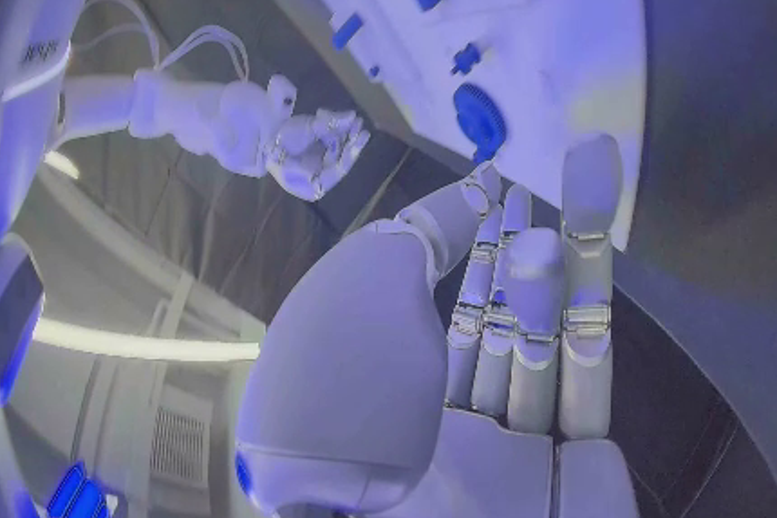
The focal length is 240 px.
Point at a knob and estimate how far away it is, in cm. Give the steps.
Location: (477, 121)
Opposite edges: (464, 84), (494, 151)
Apparent size = √((494 - 464)² + (151 - 84)²) = 73 px
Physical size ≈ 5.2 cm
Distance = focal length · physical size / apparent size = 240 · 5.2 / 73 = 17.1 cm
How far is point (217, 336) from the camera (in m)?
2.141
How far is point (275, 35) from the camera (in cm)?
83.1
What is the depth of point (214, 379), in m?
1.837
